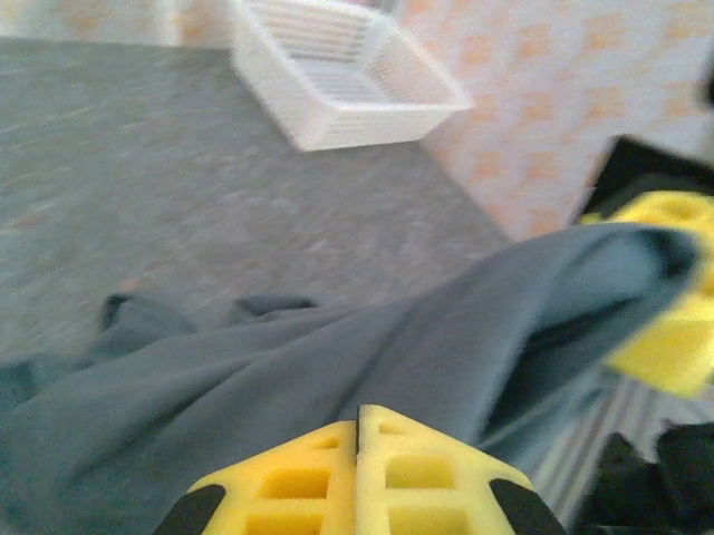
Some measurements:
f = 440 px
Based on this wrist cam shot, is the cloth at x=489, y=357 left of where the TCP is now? no
